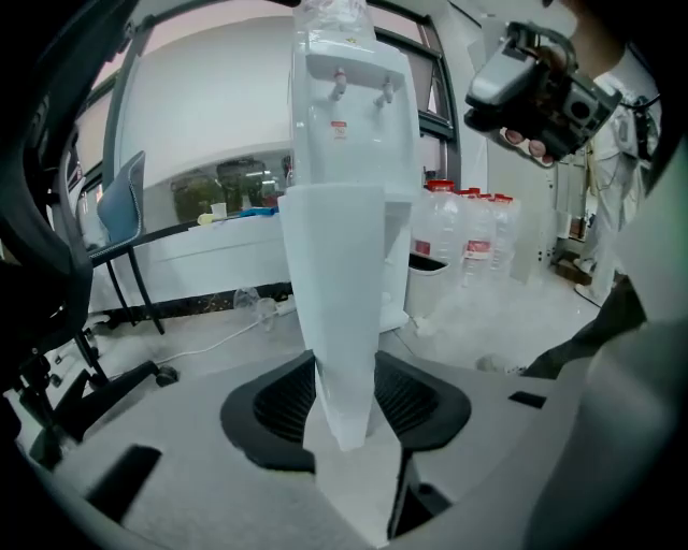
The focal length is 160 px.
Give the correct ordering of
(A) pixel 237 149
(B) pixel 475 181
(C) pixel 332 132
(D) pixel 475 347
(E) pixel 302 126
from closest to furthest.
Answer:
(E) pixel 302 126 → (C) pixel 332 132 → (D) pixel 475 347 → (A) pixel 237 149 → (B) pixel 475 181

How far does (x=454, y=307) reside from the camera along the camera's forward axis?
59.9 centimetres

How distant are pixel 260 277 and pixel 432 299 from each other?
70.9 centimetres

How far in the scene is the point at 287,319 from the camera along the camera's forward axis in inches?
24.00

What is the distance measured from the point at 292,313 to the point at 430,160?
1.587 meters

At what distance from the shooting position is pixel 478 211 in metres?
0.648

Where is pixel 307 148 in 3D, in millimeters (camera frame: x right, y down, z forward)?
(-69, -238, 263)

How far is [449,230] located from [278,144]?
1.022 metres

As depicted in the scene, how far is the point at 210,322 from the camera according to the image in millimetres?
571

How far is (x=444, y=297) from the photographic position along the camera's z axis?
26.66 inches

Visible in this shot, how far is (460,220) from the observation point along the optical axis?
58.6cm

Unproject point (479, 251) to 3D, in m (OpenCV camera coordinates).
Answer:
(0.701, -0.107, 0.689)

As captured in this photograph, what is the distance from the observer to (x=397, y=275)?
49.6 centimetres

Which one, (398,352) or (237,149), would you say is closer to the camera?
(398,352)

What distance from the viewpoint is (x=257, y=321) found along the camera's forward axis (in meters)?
0.559

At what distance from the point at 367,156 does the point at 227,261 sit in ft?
2.157

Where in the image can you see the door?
(338, 279)

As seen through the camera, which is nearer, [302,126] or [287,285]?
[302,126]
